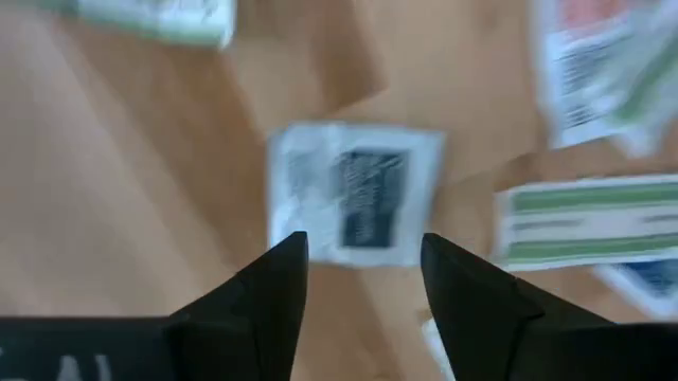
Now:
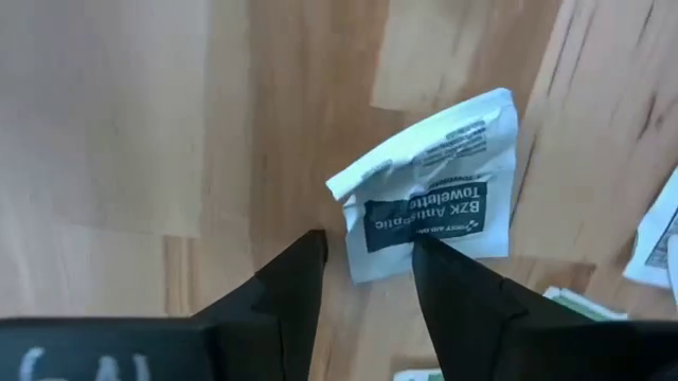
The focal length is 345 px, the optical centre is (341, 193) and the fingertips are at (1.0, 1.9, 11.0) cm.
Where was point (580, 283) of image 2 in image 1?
[529, 171]
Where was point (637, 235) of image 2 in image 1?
[542, 111]
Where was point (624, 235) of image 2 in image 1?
[533, 118]
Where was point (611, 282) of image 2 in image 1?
[555, 157]
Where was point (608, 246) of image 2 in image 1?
[528, 134]
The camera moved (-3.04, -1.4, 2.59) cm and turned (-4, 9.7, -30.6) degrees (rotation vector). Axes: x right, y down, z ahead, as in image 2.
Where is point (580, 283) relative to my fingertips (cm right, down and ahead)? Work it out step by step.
In image 1: (529, 171)
Lens distortion: small
Without the rotation = (529, 171) rotated by (4, -9.7, 30.6) degrees = (453, 227)
Shift in x = 453 - 580 = -127 px
Pixels from centre = 453 - 341 = 112 px
Depth = (focal length * move right - pixels from centre * move ahead) / shift = (345 * (-3.04) - 112 * 2.59) / (-127) = (-1048.8 - 290.08) / (-127) = -1338.88 / (-127) = 10.5 cm
Right of the camera ~ 7.4 cm
Down from the camera ~ 2.8 cm
From the fingertips = (right, down, depth) - fingertips = (7.4, 2.8, 10.5) - (1.0, 1.9, 11.0) = (6.4, 0.9, -0.5) cm
Is that point where the fingertips would close? no
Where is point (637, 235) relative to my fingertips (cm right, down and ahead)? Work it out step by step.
In image 1: (542, 111)
Lens distortion: small
Without the rotation = (542, 111) rotated by (4, -9.7, 30.6) degrees = (492, 186)
Shift in x = 492 - 637 = -145 px
Pixels from centre = 492 - 341 = 151 px
Depth = (focal length * move right - pixels from centre * move ahead) / shift = (345 * (-3.04) - 151 * 2.59) / (-145) = (-1048.8 - 391.09) / (-145) = -1439.89 / (-145) = 9.9 cm
Right of the camera ~ 8.7 cm
Down from the camera ~ 1.2 cm
From the fingertips = (right, down, depth) - fingertips = (8.7, 1.2, 9.9) - (1.0, 1.9, 11.0) = (7.7, -0.7, -1.1) cm
Is that point where the fingertips would close? no
